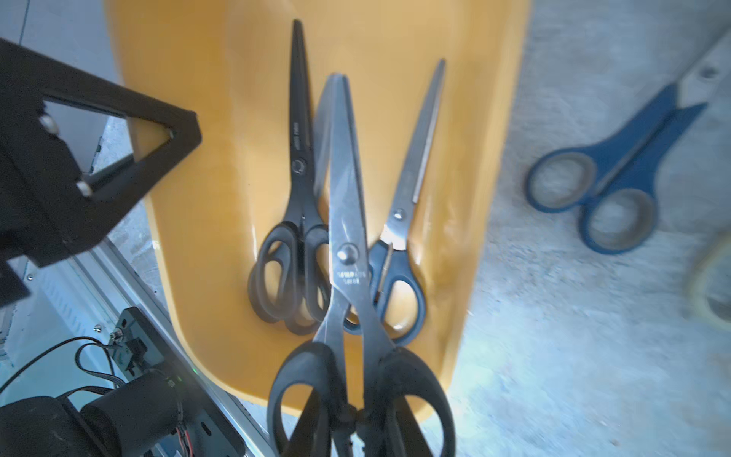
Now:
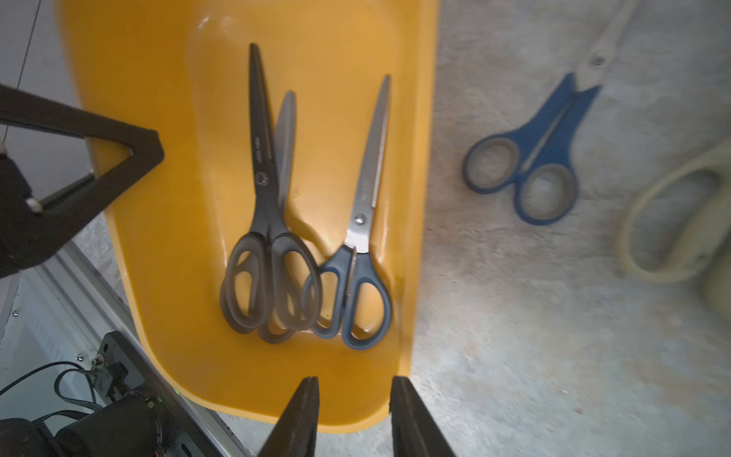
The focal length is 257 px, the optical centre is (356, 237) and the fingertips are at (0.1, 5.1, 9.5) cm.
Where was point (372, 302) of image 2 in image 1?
[405, 301]
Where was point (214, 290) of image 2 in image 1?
[242, 277]
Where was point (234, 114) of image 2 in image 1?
[273, 96]
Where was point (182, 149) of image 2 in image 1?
[217, 131]
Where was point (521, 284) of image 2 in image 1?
[573, 311]
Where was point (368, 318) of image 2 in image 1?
[399, 317]
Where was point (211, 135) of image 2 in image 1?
[247, 117]
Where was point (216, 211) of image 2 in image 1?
[248, 198]
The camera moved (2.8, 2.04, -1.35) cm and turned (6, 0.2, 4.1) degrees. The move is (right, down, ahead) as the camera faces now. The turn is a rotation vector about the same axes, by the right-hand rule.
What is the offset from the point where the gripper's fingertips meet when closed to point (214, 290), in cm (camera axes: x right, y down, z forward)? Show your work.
Match in image 1: (242, 277)
Lens distortion: small
Corrected for the turn = (242, 277) rotated by (-6, -0.2, -4.1) degrees = (242, 314)
Disparity in x = 242 − 214 = 28 px
Pixels from centre = 242 − 356 = -114 px
Depth = (focal length × move right − pixels from centre × move ahead) ÷ disparity = (257 × 2.8 − (-114) × (-1.35)) ÷ 28 = (719.6 − 153.9) ÷ 28 = 565.7 ÷ 28 = 20.2 cm
Right of the camera ≈ -11.2 cm
Down from the camera ≈ 3.8 cm
From the fingertips = (right, down, depth) − fingertips = (-11.2, 3.8, 20.2) − (0.1, 5.1, 9.5) = (-11.3, -1.3, 10.7) cm
Between the fingers? no
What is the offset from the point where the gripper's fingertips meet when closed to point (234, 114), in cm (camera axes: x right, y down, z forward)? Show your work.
Match in image 1: (273, 96)
Lens distortion: small
Corrected for the turn = (273, 96) rotated by (-6, -0.2, -4.1) degrees = (268, 135)
Disparity in x = 268 − 234 = 34 px
Pixels from centre = 268 − 356 = -88 px
Depth = (focal length × move right − pixels from centre × move ahead) ÷ disparity = (257 × 2.8 − (-88) × (-1.35)) ÷ 34 = (719.6 − 118.8) ÷ 34 = 600.8 ÷ 34 = 17.7 cm
Right of the camera ≈ -8.5 cm
Down from the camera ≈ -7.9 cm
From the fingertips = (right, down, depth) − fingertips = (-8.5, -7.9, 17.7) − (0.1, 5.1, 9.5) = (-8.6, -13.0, 8.2) cm
Between the fingers? no
